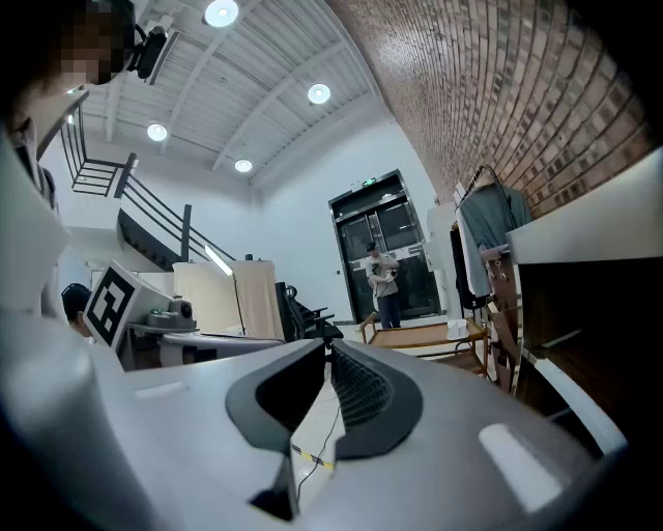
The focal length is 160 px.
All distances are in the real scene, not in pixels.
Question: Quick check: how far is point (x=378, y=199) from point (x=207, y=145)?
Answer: 5.51 m.

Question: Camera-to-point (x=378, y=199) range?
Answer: 3.49 m.

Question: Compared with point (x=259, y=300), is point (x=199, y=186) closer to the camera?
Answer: No.

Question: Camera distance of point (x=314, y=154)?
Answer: 4.21 m.

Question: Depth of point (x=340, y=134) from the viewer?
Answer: 3.79 m.

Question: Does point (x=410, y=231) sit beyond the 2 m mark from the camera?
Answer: Yes.

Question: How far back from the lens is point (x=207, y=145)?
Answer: 3.55 m.

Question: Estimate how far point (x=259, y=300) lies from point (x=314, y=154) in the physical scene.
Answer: 4.35 m.

